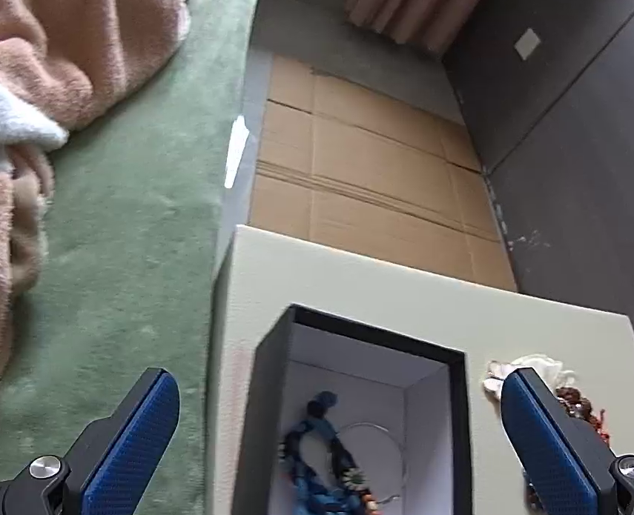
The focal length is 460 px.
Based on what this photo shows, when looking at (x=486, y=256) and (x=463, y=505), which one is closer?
(x=463, y=505)

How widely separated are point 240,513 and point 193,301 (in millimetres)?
124

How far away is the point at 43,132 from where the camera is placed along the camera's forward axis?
223 mm

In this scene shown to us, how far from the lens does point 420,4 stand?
136.4cm

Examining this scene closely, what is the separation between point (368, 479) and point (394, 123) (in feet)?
3.857

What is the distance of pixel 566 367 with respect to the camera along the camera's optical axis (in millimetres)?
348

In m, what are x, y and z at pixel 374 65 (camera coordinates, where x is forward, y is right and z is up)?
(1.432, 0.188, 0.646)

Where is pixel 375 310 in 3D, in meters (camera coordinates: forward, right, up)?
(0.305, 0.039, -0.036)

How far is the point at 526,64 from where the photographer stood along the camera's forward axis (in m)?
1.177

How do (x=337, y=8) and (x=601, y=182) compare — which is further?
(x=337, y=8)

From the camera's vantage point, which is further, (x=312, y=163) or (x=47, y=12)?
(x=312, y=163)

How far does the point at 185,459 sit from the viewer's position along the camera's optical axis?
20.8cm

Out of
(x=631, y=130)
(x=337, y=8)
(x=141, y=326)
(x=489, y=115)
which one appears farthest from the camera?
(x=337, y=8)

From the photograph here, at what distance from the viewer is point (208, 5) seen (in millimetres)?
437

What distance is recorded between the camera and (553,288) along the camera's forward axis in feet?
3.136

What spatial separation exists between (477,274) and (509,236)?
0.635ft

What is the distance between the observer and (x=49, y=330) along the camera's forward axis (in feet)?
0.680

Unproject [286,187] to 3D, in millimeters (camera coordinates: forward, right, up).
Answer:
(965, -65, 150)

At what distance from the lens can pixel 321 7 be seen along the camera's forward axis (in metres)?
1.521

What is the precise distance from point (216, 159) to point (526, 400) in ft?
0.936

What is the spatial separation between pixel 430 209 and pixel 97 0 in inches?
37.42

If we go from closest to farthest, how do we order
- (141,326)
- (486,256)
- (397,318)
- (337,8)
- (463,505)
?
1. (463,505)
2. (141,326)
3. (397,318)
4. (486,256)
5. (337,8)

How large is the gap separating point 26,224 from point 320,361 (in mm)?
177
